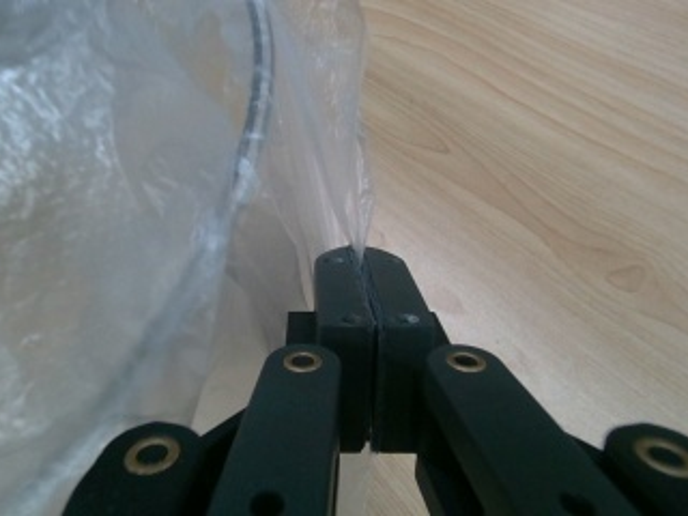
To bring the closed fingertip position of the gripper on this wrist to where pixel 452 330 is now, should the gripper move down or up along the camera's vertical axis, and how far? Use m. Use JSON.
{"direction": "down", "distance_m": 0.025}

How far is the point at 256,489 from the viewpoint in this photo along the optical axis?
0.047 metres

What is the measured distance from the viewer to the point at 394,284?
0.299 feet

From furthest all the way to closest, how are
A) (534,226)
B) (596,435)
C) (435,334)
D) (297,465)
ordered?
1. (534,226)
2. (596,435)
3. (435,334)
4. (297,465)

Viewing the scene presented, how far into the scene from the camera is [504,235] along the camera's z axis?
224mm

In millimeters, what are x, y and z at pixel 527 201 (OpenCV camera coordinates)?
(88, -28, 230)

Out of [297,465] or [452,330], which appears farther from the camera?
[452,330]

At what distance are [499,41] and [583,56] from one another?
4.8 centimetres

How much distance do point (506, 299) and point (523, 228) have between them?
0.037 m

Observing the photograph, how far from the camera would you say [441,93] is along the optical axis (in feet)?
0.907

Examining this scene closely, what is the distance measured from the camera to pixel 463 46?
0.957ft

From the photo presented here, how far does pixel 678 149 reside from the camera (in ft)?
0.746

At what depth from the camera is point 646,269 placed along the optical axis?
0.667ft

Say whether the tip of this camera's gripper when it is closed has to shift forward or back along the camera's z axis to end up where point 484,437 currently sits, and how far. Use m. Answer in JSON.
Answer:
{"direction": "back", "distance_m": 0.056}

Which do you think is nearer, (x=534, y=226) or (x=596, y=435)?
(x=596, y=435)

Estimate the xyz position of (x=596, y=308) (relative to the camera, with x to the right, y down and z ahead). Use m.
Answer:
(0.105, 0.021, 0.200)

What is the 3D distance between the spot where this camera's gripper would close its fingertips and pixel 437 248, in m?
0.124

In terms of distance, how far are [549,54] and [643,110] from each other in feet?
0.205

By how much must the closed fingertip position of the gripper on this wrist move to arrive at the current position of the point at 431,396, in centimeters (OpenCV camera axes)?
(1.1, 1.4, -4.2)

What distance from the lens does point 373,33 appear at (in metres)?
0.317

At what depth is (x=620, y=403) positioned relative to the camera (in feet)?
0.594

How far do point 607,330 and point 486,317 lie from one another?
0.152 ft

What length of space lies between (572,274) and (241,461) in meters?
0.193

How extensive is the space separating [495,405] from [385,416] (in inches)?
0.89

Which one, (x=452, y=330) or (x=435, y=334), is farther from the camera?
(x=452, y=330)

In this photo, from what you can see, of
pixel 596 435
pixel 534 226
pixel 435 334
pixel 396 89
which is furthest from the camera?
pixel 396 89

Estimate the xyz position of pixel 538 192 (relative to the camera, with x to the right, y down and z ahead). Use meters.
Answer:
(0.094, -0.032, 0.232)
